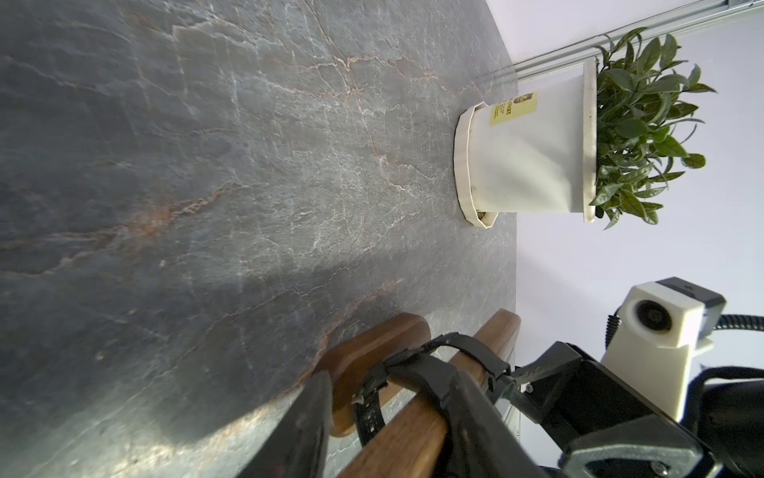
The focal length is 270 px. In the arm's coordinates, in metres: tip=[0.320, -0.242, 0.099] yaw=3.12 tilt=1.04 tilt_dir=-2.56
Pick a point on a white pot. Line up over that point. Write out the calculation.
White pot: at (526, 140)
Where the gripper would land: (260, 342)
Gap right in the image ~ 0.243 m
Gap up in the image ~ 0.155 m
Image right, in the arm's axes = (cos(yaw), sin(yaw)) = (cos(3.12), sin(3.12)) = (-1.000, 0.022)
Image up, in the arm's axes = (-sin(yaw), cos(yaw)) = (-0.022, -1.000)
Move = gap right * image right + gap up * image up = 0.243 * (-1.000, 0.022) + 0.155 * (-0.022, -1.000) = (-0.246, -0.150) m
New position = tip + move = (0.320, -0.242) + (-0.246, -0.150) = (0.074, -0.392) m
Length of the move = sqrt((-0.246)**2 + (-0.150)**2) = 0.288 m
Lined up before the move (within 0.02 m)? 0.288 >= 0.02, so no
